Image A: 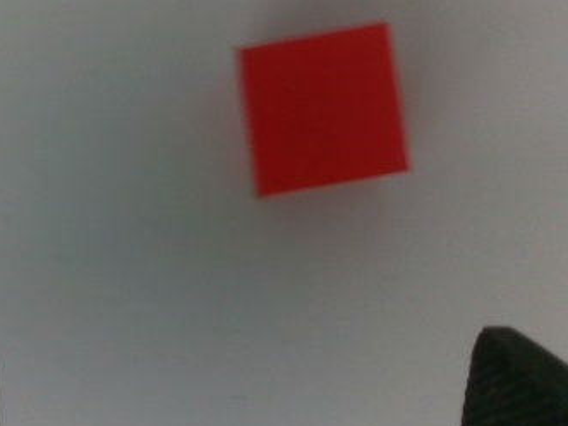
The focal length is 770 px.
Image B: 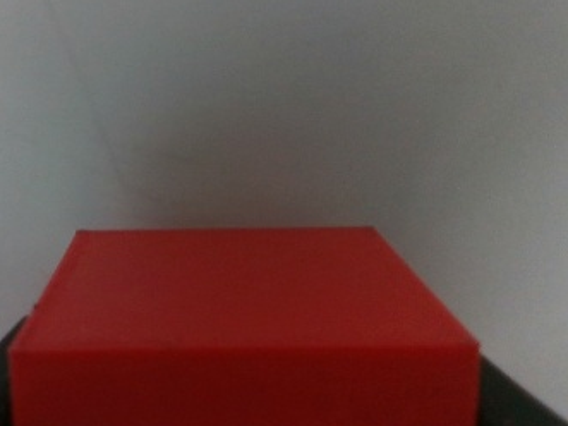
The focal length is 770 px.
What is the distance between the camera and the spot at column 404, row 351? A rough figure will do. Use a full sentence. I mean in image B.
The range from the camera to the spot at column 404, row 351 is 86 mm.

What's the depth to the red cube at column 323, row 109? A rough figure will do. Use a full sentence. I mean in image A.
The red cube at column 323, row 109 appears at a camera distance of 245 mm.

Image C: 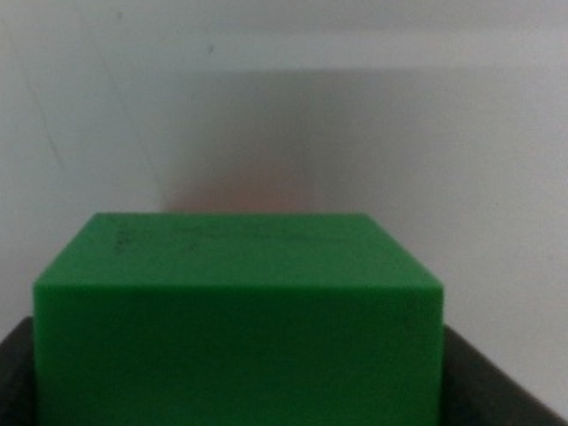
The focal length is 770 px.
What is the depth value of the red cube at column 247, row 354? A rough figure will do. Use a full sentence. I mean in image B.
The red cube at column 247, row 354 sits 84 mm from the camera.

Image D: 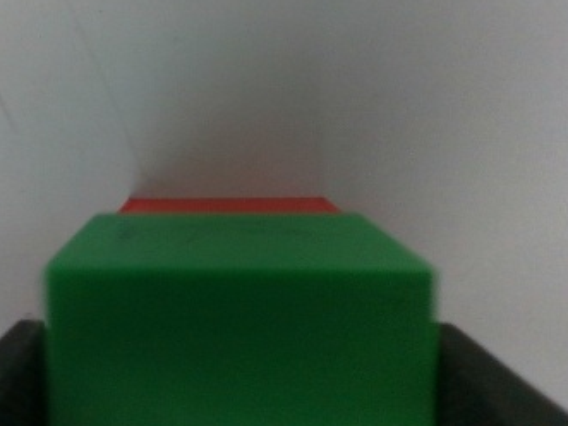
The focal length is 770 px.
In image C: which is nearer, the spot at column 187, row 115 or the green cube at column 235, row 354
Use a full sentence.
Out of the spot at column 187, row 115 and the green cube at column 235, row 354, closest to the camera is the green cube at column 235, row 354.

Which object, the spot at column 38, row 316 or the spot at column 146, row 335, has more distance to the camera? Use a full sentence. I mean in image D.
In terms of distance to the camera, between the spot at column 38, row 316 and the spot at column 146, row 335 the larger belongs to the spot at column 38, row 316.

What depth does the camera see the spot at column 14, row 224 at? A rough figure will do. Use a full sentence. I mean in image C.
Measured from the camera, the spot at column 14, row 224 is 229 mm away.

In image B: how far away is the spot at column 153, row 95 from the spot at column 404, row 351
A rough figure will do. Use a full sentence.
A string stretched from the spot at column 404, row 351 to the spot at column 153, row 95 would measure 65 mm.

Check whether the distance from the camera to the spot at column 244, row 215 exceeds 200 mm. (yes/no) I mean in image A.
yes

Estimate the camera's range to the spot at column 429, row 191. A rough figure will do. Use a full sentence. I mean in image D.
Along the camera's viewing axis, the spot at column 429, row 191 is 195 mm out.

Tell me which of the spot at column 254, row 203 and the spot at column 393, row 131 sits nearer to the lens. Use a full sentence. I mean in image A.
Of the spot at column 393, row 131 and the spot at column 254, row 203, the one nearer the lens is the spot at column 393, row 131.

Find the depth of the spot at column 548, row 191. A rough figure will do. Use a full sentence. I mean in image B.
From the lens, the spot at column 548, row 191 is about 143 mm away.

